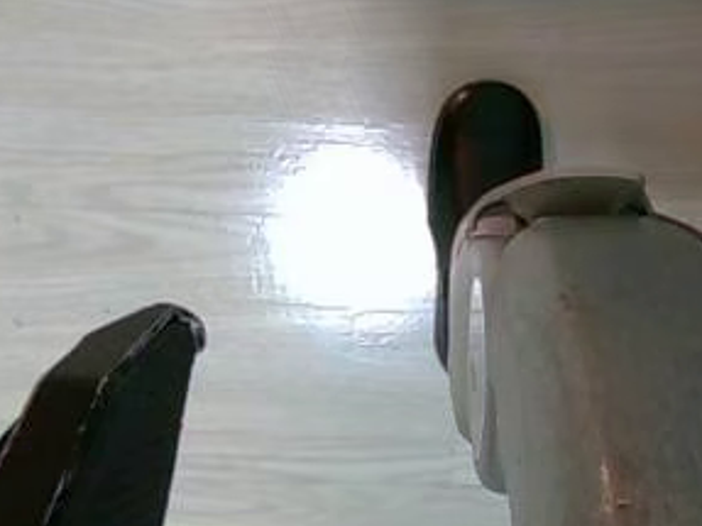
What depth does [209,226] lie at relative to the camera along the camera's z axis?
0.642 m

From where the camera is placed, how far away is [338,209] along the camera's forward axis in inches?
24.98

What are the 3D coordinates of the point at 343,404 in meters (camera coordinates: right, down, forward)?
(-0.003, 0.094, 0.674)

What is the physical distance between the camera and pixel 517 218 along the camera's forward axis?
1.167 feet

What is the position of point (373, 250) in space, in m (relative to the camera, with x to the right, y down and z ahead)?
(0.015, -0.008, 0.642)

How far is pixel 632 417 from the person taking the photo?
151 mm

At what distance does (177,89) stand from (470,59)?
18.0 centimetres

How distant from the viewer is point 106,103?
0.622 meters

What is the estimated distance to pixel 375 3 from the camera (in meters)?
0.595

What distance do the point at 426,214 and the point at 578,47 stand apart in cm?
13.9

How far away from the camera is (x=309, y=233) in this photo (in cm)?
64.0

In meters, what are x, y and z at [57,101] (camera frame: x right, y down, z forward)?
(-0.178, -0.099, 0.623)

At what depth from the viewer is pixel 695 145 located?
608mm

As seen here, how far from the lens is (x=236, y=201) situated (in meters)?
0.636
